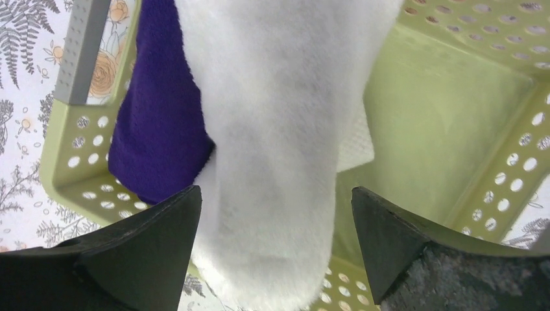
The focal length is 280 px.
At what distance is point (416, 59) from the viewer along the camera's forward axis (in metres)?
0.209

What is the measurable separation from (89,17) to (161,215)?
13.6 cm

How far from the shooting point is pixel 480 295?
0.057 metres

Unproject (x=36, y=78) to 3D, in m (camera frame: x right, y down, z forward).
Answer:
(-0.227, -0.076, 0.262)

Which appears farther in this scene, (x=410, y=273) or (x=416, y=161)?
(x=416, y=161)

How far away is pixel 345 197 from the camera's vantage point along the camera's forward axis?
23.5 centimetres

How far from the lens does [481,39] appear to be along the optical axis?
182 mm

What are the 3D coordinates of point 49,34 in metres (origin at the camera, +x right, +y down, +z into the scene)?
(-0.207, -0.113, 0.253)

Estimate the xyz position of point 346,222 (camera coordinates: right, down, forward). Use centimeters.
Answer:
(5.8, 5.4, 23.9)

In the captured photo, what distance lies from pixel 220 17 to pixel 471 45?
0.177 m

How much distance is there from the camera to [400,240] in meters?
0.092

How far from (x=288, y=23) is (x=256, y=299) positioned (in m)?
0.145

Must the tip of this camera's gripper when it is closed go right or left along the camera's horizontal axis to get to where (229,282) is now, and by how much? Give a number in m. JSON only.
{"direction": "left", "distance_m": 0.026}

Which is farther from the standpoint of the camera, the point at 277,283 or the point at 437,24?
the point at 437,24

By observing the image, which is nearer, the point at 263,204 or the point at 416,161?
the point at 263,204

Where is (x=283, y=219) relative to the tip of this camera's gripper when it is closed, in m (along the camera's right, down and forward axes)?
(0.004, 0.015, -0.001)

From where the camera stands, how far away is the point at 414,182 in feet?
0.736

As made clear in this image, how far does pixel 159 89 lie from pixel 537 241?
0.969ft

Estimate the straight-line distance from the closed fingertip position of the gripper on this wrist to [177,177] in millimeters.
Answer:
68

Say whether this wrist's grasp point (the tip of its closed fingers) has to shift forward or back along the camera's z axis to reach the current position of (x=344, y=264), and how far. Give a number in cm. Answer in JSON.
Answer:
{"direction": "forward", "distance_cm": 9.4}

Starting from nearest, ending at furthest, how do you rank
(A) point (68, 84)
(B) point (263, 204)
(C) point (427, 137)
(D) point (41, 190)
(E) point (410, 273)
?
(E) point (410, 273) → (B) point (263, 204) → (A) point (68, 84) → (C) point (427, 137) → (D) point (41, 190)

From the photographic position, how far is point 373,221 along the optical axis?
11.8 centimetres

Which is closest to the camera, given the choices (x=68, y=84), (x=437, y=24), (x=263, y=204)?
(x=263, y=204)

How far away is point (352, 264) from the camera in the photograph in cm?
24.4

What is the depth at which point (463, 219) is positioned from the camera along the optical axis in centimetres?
21.7

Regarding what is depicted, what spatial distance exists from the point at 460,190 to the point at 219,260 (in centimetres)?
19.0

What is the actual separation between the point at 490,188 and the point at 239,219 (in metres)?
0.188
